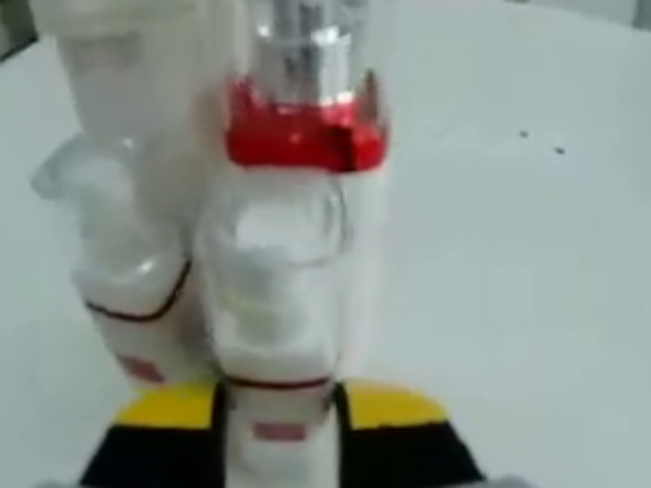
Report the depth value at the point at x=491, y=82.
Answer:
It's roughly 416 millimeters from the lens.
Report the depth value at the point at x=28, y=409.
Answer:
It's roughly 161 millimeters from the lens.
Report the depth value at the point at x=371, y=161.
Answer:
It's roughly 92 millimeters from the lens.
